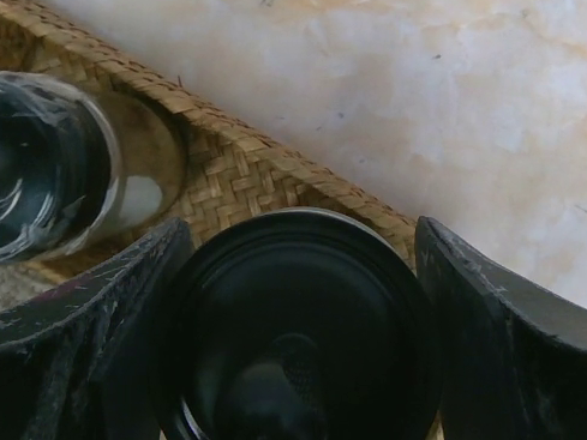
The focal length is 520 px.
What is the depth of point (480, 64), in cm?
25.3
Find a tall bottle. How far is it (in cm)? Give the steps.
Position in the image: (21, 166)
Endpoints: (1, 262), (12, 73)
Apparent size = √((12 - 1)² + (262 - 73)²) = 189 px
Physical size ≈ 5.5 cm
Distance = focal length × physical size / apparent size = 520 × 5.5 / 189 = 15.1 cm
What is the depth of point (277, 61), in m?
0.256
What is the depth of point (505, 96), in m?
0.253
